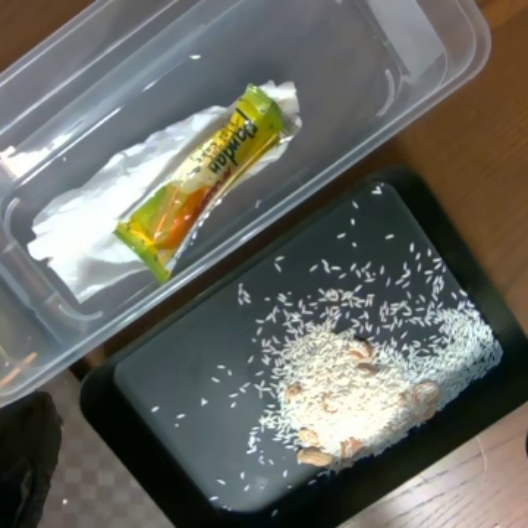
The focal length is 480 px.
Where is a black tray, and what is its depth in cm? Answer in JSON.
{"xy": [182, 456], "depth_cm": 36.0}
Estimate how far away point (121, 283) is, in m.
0.335
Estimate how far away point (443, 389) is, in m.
0.358
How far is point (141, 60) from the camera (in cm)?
31.8
